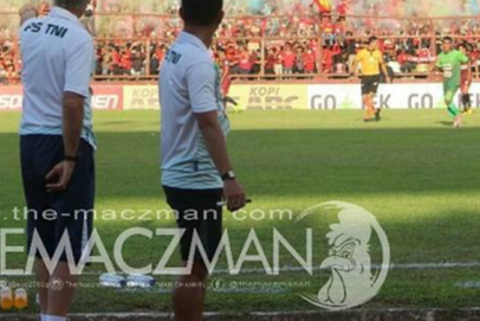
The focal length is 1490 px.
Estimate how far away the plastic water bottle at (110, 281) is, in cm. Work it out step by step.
Edges: (98, 279), (125, 281)
Actual size: about 17.9 cm
Size in pixels = sqrt((125 - 98)^2 + (281 - 279)^2) = 27 px
Depth = focal length * actual size / size in pixels = 1490 * 17.9 / 27 = 987.8 cm
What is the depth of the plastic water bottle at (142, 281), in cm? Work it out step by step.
Edges: (125, 281), (155, 282)
Actual size: about 19.8 cm
Size in pixels = sqrt((155 - 125)^2 + (282 - 281)^2) = 30 px
Depth = focal length * actual size / size in pixels = 1490 * 19.8 / 30 = 983.4 cm
